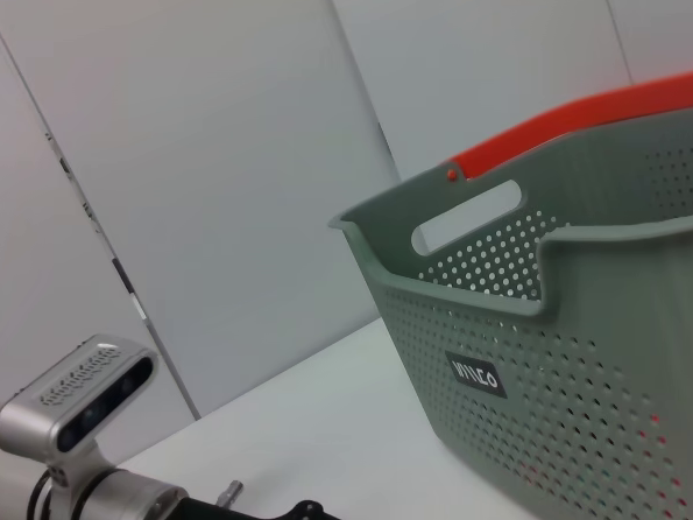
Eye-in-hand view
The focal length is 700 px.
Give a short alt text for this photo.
Perforated basket beside a robot-mounted camera
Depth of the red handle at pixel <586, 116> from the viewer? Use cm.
59.5 centimeters.
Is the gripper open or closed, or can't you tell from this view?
Can't tell from this view
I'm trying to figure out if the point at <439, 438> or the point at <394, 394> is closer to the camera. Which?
The point at <439, 438>.
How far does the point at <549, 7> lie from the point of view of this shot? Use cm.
61.8 centimeters.
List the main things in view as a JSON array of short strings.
["grey-green perforated basket", "red basket handle", "silver camera device", "white table", "white wall panels"]
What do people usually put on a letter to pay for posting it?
A postage stamp
